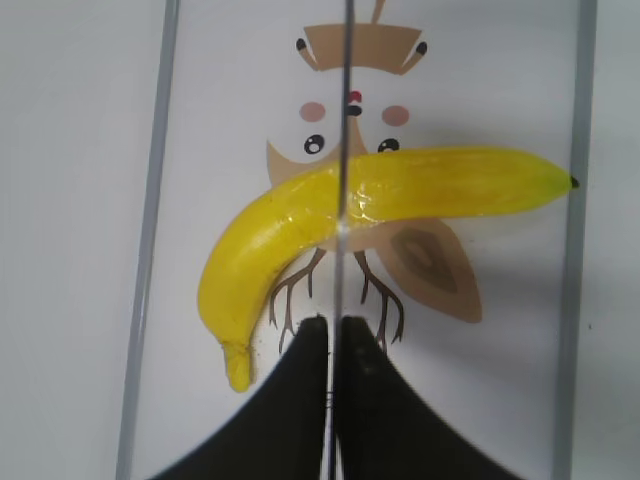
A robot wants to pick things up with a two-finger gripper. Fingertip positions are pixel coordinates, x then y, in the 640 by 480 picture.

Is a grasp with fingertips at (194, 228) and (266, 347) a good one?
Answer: No

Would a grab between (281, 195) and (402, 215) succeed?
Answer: No

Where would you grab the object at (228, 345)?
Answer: [[308, 154], [373, 257]]

